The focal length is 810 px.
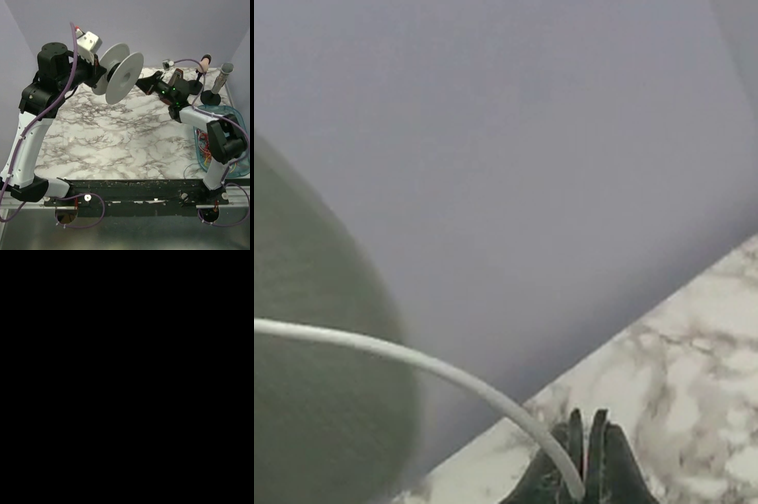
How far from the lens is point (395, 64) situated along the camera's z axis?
28.12 inches

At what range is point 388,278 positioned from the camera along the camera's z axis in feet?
2.475

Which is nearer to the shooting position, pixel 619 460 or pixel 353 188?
pixel 619 460

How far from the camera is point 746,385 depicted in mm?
631

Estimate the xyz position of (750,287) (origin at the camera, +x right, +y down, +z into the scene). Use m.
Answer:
(0.232, 0.033, 0.745)

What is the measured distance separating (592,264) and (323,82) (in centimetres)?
29.7

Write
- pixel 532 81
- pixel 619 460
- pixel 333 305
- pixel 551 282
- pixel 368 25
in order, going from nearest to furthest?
pixel 619 460 < pixel 333 305 < pixel 368 25 < pixel 532 81 < pixel 551 282

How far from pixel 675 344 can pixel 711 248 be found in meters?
0.160

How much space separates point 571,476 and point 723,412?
538 millimetres

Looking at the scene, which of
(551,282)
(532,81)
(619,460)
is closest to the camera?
(619,460)

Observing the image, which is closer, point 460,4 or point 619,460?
point 619,460

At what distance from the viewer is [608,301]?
824 millimetres

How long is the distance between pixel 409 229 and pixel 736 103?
13.88 inches

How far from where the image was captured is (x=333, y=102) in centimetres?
70.7

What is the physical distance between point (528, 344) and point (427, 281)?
0.401ft

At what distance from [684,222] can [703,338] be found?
0.160 m

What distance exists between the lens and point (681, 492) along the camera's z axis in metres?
0.571

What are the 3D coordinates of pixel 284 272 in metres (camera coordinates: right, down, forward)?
(-0.046, 0.005, 0.180)

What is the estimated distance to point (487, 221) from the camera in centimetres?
76.9

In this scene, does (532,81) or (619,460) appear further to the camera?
(532,81)

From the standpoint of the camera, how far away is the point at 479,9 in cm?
72.3

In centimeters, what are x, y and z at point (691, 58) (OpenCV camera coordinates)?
(18.1, -18.8, 79.2)

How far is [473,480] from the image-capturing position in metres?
0.721
